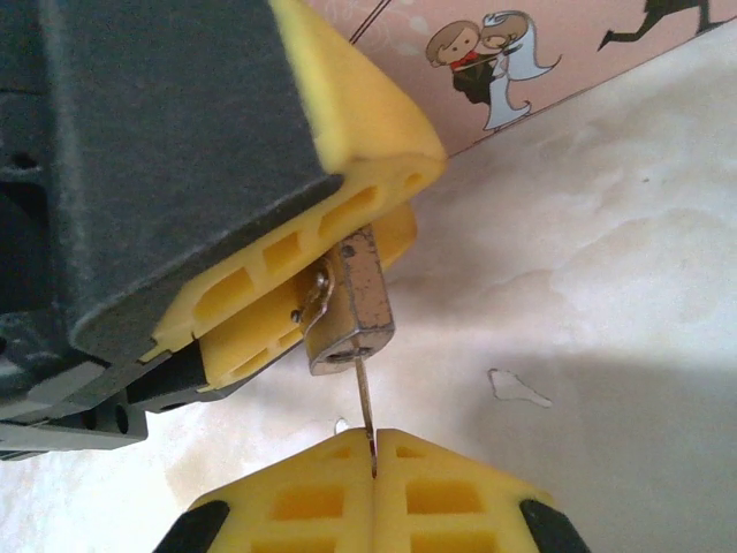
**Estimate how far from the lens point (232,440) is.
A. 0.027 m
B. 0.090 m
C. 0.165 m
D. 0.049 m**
C.

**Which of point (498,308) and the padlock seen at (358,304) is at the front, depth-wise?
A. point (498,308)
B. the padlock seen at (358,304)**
B.

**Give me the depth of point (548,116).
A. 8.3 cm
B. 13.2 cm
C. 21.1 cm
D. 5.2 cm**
B.

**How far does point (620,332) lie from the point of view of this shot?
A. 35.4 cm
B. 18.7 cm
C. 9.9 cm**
C.

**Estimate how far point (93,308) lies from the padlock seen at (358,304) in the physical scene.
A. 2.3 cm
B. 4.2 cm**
B.

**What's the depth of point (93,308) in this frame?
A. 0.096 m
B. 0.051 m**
B.

